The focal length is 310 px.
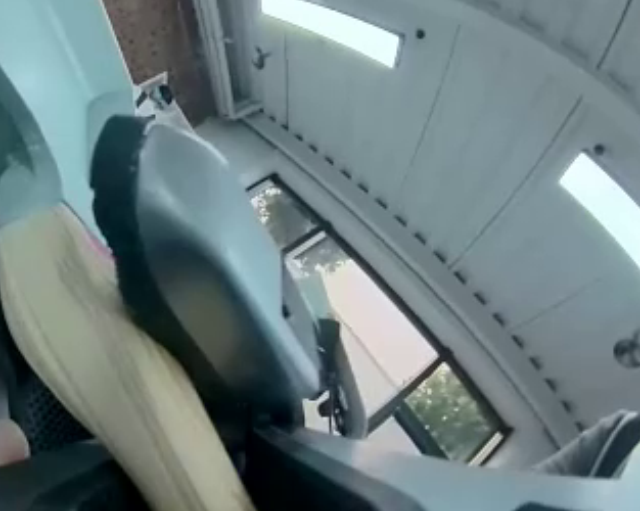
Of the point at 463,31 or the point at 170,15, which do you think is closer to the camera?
the point at 463,31

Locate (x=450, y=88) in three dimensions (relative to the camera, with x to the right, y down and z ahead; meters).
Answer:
(0.879, -1.045, 1.922)

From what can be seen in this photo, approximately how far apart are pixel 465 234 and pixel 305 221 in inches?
62.75

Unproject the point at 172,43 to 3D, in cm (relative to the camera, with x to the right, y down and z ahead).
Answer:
(-138.7, -229.5, 267.4)

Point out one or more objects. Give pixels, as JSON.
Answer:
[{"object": "wooden handle", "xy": [140, 432]}]

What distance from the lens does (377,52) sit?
1738 millimetres

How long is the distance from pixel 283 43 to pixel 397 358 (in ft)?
10.437

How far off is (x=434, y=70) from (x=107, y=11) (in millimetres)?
2742

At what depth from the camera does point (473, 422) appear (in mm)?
2837

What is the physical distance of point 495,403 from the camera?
279.3 cm

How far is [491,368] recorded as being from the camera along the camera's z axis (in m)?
2.730

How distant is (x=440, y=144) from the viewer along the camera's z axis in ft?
7.401

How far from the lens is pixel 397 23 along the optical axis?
6.087ft

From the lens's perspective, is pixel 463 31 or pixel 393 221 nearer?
pixel 463 31

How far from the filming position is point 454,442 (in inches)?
108.35

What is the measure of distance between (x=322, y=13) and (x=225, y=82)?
5.612ft

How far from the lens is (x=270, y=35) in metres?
2.724
